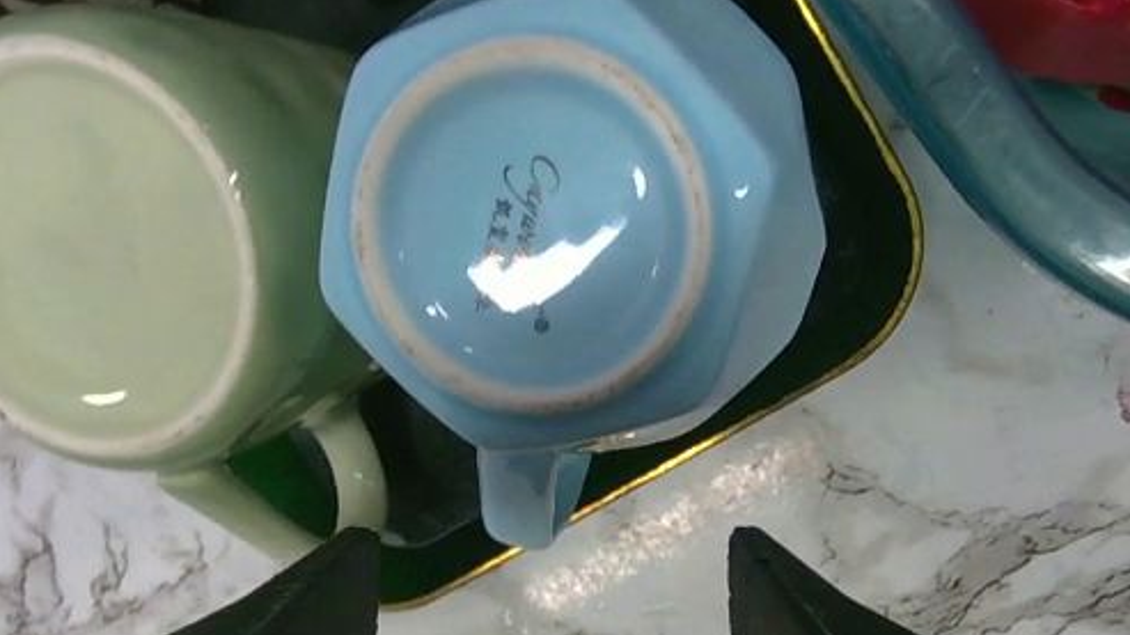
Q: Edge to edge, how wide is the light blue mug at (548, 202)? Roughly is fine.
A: The real width of the light blue mug at (548, 202) is roughly 0.07 m.
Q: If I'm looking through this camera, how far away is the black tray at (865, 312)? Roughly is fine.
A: The black tray at (865, 312) lies at roughly 0.20 m from the camera.
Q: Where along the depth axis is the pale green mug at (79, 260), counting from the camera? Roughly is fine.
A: Measured from the camera, the pale green mug at (79, 260) is 0.15 m away.
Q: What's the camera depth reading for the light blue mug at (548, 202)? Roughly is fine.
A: The distance between the camera and the light blue mug at (548, 202) comes out to 0.11 m.
